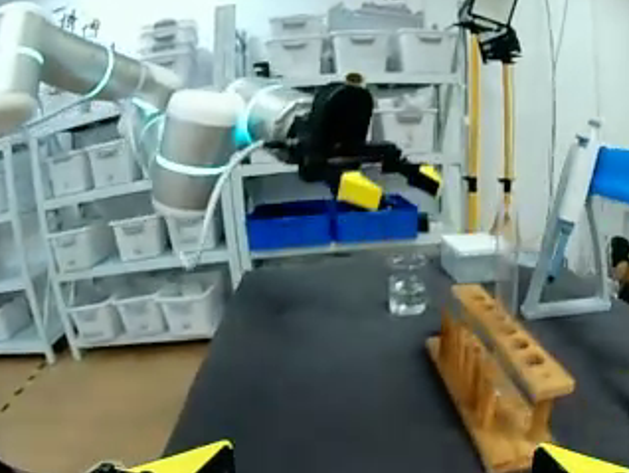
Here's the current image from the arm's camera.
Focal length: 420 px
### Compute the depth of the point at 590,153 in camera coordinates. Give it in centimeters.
44.8 centimeters

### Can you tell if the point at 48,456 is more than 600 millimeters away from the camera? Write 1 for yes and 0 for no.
1

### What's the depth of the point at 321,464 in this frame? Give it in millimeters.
329 millimeters

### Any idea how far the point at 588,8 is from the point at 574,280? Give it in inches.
111.2 inches

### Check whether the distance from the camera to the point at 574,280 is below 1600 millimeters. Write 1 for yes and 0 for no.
1

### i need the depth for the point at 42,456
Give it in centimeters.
136.1 centimeters

